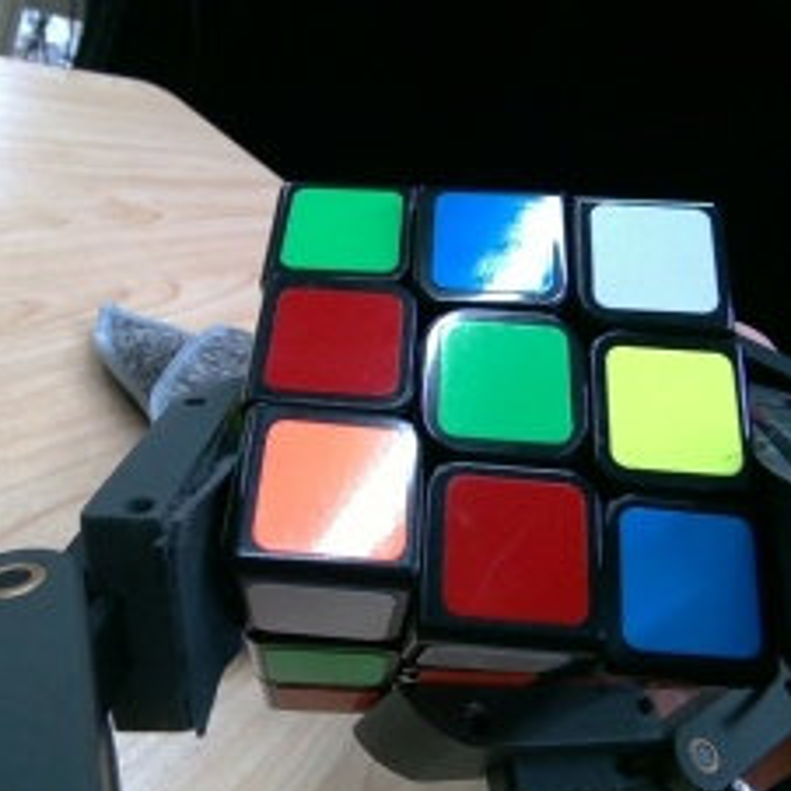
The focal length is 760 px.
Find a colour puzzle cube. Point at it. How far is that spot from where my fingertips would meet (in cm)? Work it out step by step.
Where the fingertips would meet: pixel (472, 433), depth ≈ 11.2 cm
Colour puzzle cube: pixel (495, 533), depth ≈ 8.3 cm
Ahead = object depth - fingertip depth = 8.3 - 11.2 = -2.9 cm
Right of the fingertips ≈ 0.0 cm
Down from the fingertips ≈ 1.0 cm
Straight-line distance = √(ahead² + right² + down²) = √((-2.9)² + 0.0² + 1.0²) = 3.1 cm
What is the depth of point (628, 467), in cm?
8.6
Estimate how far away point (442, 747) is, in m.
0.094
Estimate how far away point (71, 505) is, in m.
0.239
